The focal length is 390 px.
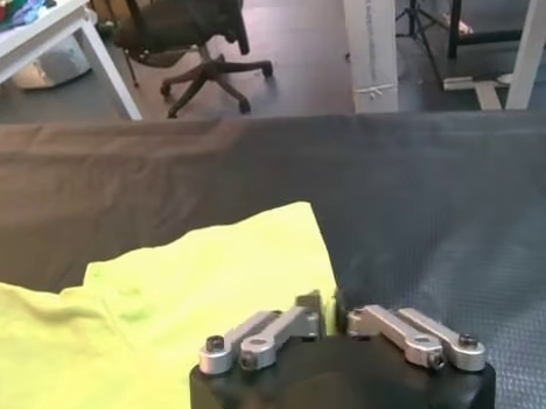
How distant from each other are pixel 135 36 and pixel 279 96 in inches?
27.99

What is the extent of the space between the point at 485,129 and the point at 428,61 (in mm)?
1797

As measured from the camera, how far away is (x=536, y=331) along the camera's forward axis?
18.9 centimetres

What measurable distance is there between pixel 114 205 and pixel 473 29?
2.23m

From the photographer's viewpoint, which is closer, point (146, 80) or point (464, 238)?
point (464, 238)

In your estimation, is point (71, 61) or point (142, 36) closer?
point (142, 36)

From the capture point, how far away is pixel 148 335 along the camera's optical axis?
0.25 m

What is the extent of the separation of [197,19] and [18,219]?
4.873 ft

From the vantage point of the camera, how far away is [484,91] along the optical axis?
161.0 cm

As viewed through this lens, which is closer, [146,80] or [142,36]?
[142,36]

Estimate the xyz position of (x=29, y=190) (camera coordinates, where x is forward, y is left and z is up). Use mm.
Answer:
(397, 236, 13)

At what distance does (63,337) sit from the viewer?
0.851 feet

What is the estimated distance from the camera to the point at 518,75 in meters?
1.10

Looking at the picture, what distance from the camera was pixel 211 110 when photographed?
6.672 ft

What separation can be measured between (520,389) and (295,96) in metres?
1.92

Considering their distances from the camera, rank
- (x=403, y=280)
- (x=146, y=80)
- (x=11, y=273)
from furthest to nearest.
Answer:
(x=146, y=80) > (x=11, y=273) > (x=403, y=280)

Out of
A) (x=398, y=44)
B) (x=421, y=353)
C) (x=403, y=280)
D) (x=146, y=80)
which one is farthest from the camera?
(x=146, y=80)

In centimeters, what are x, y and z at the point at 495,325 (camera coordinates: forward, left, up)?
(19.7, -12.1, -6.6)

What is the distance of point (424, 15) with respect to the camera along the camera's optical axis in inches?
80.66

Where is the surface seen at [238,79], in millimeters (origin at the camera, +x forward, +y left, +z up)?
(2228, 190, 712)

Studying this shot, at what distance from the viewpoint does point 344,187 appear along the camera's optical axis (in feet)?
0.97

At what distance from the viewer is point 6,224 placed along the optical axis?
36.6 cm

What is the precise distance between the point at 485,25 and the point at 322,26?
0.99 metres
